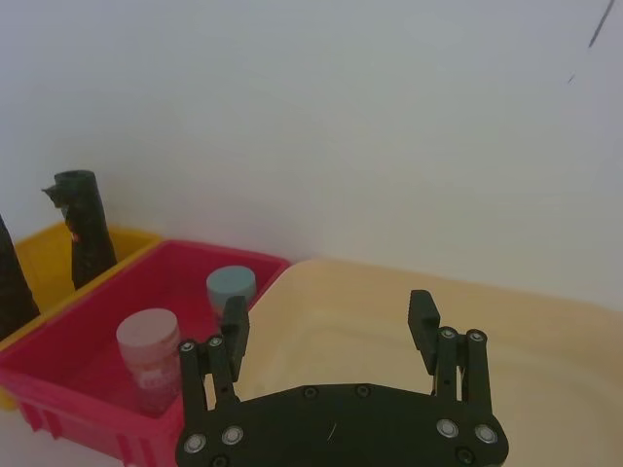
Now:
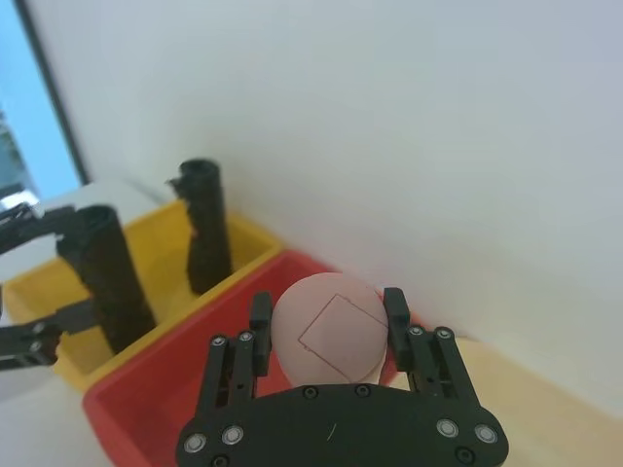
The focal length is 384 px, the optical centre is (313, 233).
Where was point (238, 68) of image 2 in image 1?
[98, 93]
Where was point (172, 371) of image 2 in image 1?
[74, 346]
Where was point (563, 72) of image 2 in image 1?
[317, 51]
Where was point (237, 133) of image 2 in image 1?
[103, 150]
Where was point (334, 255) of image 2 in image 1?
[208, 231]
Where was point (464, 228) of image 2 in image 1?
[293, 170]
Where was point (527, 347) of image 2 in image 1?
[356, 247]
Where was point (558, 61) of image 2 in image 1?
[312, 45]
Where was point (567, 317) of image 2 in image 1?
[370, 211]
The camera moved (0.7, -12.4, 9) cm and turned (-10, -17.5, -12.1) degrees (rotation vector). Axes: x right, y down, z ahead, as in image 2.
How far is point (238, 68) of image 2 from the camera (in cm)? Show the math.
Same point in image 1: (98, 93)
Lens distortion: small
Without the rotation = (98, 93) rotated by (10, 17.5, 12.1) degrees = (260, 0)
Shift in y = 0 - 68 = -68 px
Pixels from centre = 0 - 233 = -233 px
Depth = (focal length * move down - pixels from centre * move ahead) / shift = (384 * (-12.4) - (-233) * 9) / (-68) = (-4761.6 - (-2097)) / (-68) = -2664.6 / (-68) = 39.2 cm
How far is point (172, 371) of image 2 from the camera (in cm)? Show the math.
Same point in image 1: (74, 346)
Lens distortion: small
Without the rotation = (74, 346) rotated by (10, 17.5, 12.1) degrees = (209, 233)
Shift in y = 233 - 371 = -138 px
Pixels from centre = 233 - 233 = 0 px
Depth = (focal length * move down - pixels from centre * move ahead) / shift = (384 * (-12.4) - 0 * 9) / (-138) = (-4761.6 - 0) / (-138) = -4761.6 / (-138) = 34.5 cm
